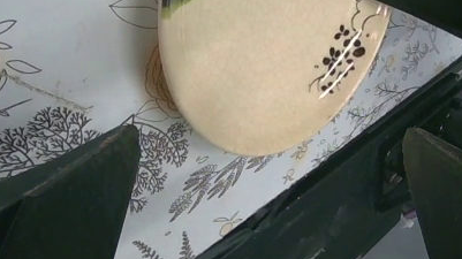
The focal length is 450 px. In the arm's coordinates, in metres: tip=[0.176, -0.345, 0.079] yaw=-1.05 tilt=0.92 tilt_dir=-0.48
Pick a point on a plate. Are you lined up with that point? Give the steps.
Plate: at (269, 33)
Where the gripper would land, going straight down: (181, 94)
Error right in the image ≈ 0.057 m
Error up in the image ≈ 0.010 m
Image right, in the arm's axes = (cos(yaw), sin(yaw)) = (cos(-1.05), sin(-1.05)) = (0.498, -0.867)
Image up, in the arm's axes = (-sin(yaw), cos(yaw)) = (0.867, 0.498)
Move = error right × image right + error up × image up = 0.057 × (0.498, -0.867) + 0.010 × (0.867, 0.498) = (0.037, -0.044) m
Goal = tip + move = (0.176, -0.345) + (0.037, -0.044) = (0.213, -0.389) m
Length of the move = √(0.037² + (-0.044)²) = 0.057 m
Lined up (within 0.02 m)? 0.057 ≥ 0.02, so no
